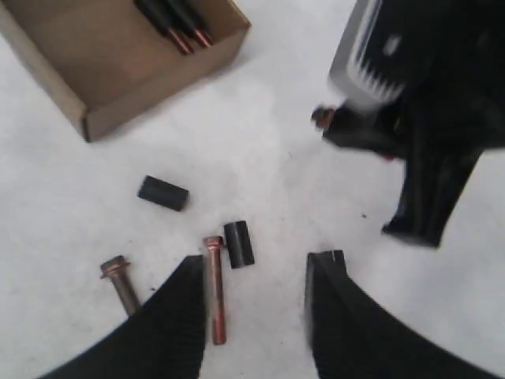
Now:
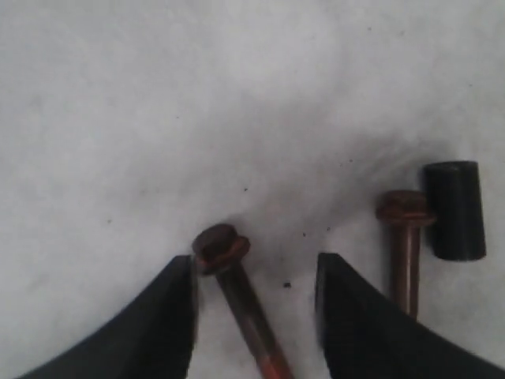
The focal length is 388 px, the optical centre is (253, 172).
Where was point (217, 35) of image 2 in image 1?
[78, 151]
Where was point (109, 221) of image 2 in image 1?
[7, 264]
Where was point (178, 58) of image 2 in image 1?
[54, 165]
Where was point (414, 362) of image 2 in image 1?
on the gripper
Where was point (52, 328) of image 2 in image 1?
out of view
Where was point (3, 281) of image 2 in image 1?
out of view
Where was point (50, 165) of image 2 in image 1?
out of view
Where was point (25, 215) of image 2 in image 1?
out of view
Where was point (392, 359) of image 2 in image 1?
on the gripper
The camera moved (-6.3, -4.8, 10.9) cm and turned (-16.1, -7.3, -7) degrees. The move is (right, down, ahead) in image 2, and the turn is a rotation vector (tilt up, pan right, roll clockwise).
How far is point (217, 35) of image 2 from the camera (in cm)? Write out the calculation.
Same point in image 1: (78, 151)
Lens distortion: small
Without the rotation = (78, 151) rotated by (16.1, 7.3, 7) degrees = (136, 22)
Parallax in x = 136 - 217 = -81 px
Pixels from centre = 136 - 253 = -117 px
Depth = (focal length * move right - pixels from centre * move ahead) / parallax = (388 * (-6.3) - (-117) * 10.9) / (-81) = (-2444.4 - (-1275.3)) / (-81) = -1169.1 / (-81) = 14.4 cm
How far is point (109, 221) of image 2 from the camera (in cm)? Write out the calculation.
Same point in image 1: (7, 264)
Lens distortion: small
Without the rotation = (7, 264) rotated by (16.1, 7.3, 7) degrees = (73, 126)
Parallax in y = 126 - 221 = -95 px
Pixels from centre = 126 - 172 = -46 px
Depth = (focal length * move down - pixels from centre * move ahead) / parallax = (388 * (-4.8) - (-46) * 10.9) / (-95) = (-1862.4 - (-501.4)) / (-95) = -1361 / (-95) = 14.3 cm
